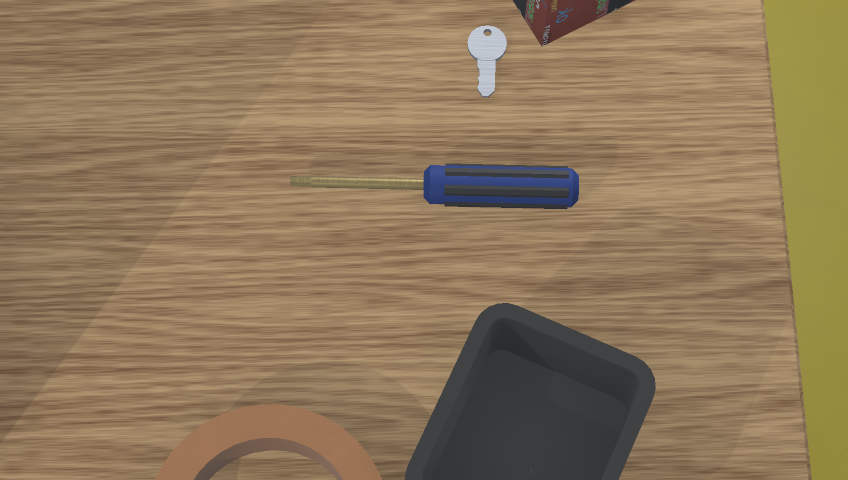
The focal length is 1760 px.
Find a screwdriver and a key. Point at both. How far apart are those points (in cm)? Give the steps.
Screwdriver: at (474, 185), depth ≈ 82.0 cm
Key: at (487, 55), depth ≈ 86.1 cm
Difference in the image plane ≈ 6.5 cm
Depth difference = 86.1 - 82.0 = 4.1 cm
Straight-line distance = √(difference in the image plane² + depth difference²) = √(6.5² + 4.1²) = 7.7 cm
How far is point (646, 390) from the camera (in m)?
0.75
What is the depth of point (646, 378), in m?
0.75
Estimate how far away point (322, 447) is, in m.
0.77
